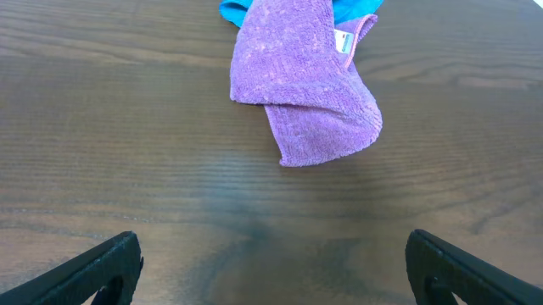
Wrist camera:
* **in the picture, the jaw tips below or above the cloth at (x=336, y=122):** below
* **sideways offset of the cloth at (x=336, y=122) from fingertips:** right: 5.4 cm
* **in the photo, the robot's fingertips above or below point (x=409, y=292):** above
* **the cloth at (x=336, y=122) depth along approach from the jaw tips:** 14.4 cm
